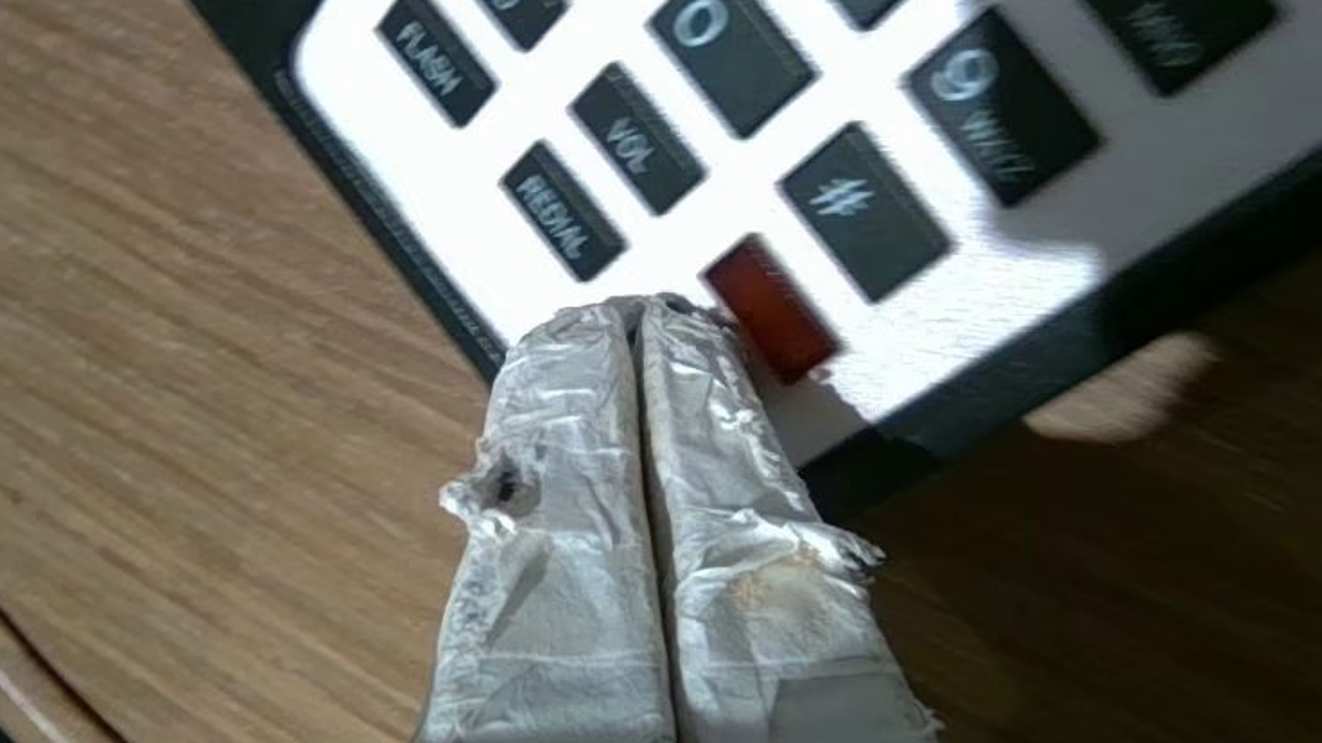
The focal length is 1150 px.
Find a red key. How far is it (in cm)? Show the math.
Position in the image: (774, 311)
Opposite edges: (727, 255), (810, 370)
Size in pixels = √((810 - 727)² + (370 - 255)²) = 142 px
Physical size ≈ 1.5 cm
Depth = focal length · physical size / size in pixels = 1150 · 1.5 / 142 = 12.1 cm
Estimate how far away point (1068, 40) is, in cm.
9.6
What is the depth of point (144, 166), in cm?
19.7
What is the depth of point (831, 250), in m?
0.115
